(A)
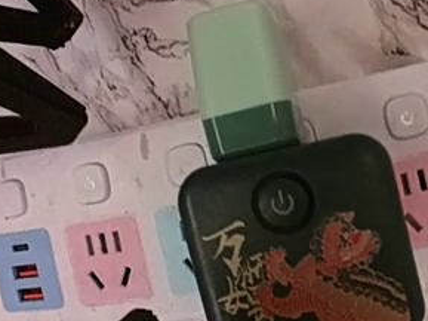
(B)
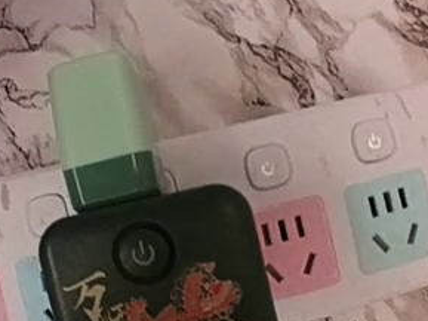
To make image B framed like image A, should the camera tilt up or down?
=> Down.
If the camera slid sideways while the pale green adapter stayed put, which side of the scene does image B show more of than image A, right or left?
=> Right.
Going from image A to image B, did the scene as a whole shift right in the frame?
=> No.
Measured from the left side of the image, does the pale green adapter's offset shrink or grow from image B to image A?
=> Grow.
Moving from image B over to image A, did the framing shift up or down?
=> Down.
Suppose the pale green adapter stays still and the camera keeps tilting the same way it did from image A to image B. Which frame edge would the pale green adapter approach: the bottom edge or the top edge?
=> The bottom edge.
